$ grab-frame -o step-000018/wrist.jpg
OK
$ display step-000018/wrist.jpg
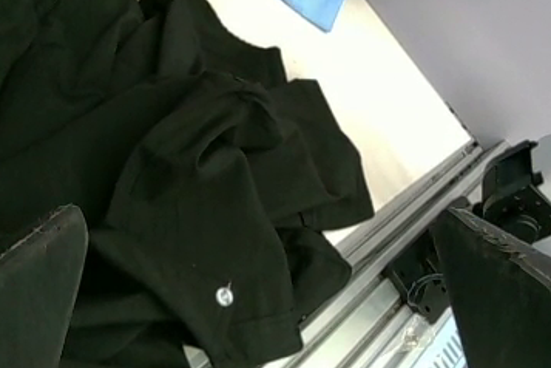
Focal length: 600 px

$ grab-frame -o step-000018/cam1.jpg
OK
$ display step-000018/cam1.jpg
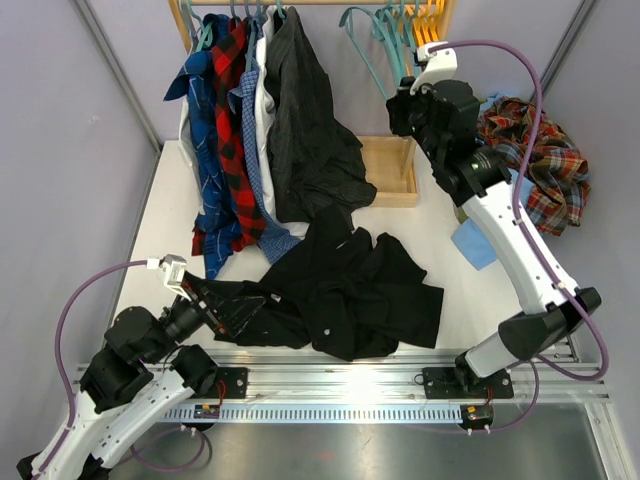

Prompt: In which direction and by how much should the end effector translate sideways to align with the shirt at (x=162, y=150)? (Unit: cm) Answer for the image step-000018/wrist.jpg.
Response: left by 6.3

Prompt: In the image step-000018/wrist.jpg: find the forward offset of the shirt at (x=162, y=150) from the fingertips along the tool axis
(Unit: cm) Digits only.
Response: 14.1

